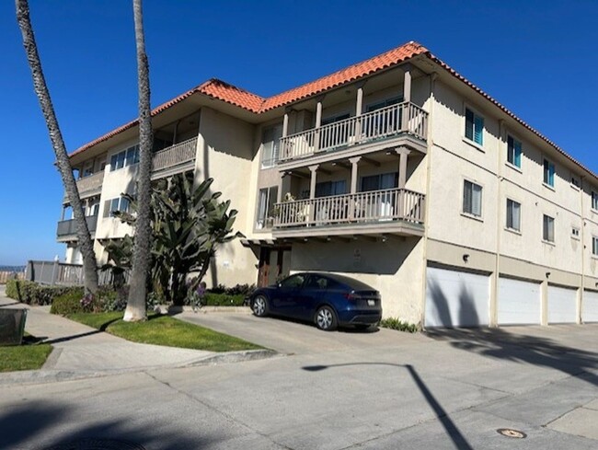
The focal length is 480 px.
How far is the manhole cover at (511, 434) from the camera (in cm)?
537.9
